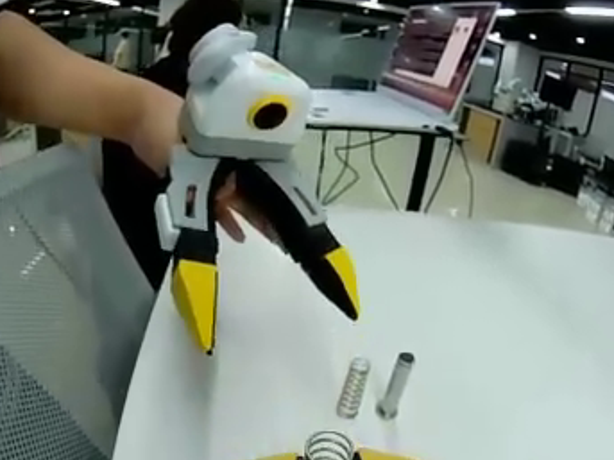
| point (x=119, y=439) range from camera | 20.3 cm |
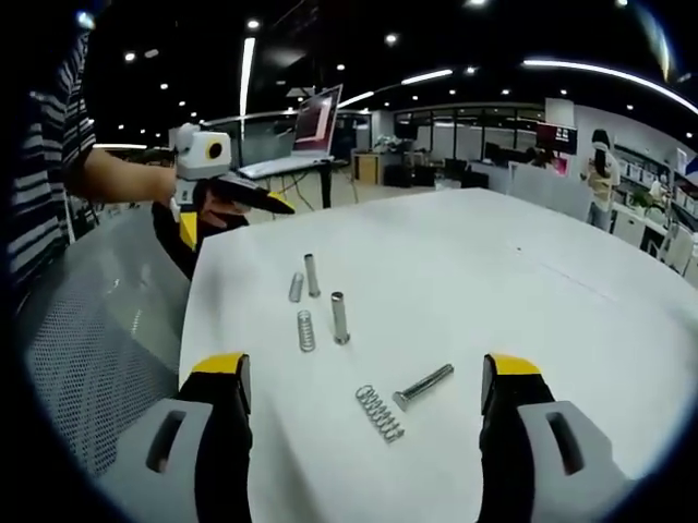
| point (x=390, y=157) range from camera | 475.2 cm |
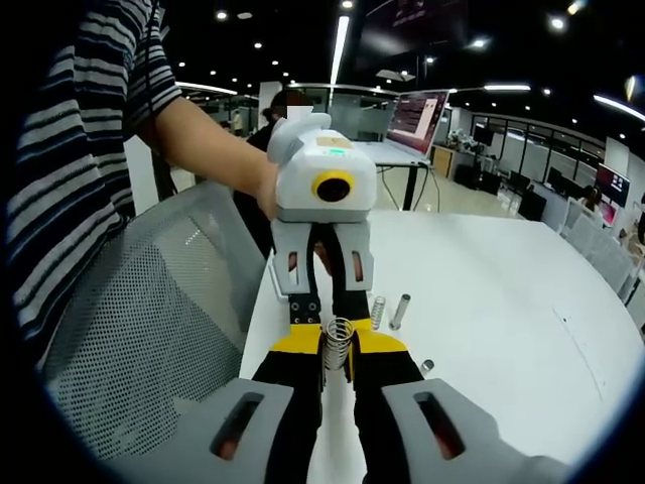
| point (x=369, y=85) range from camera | 446.8 cm |
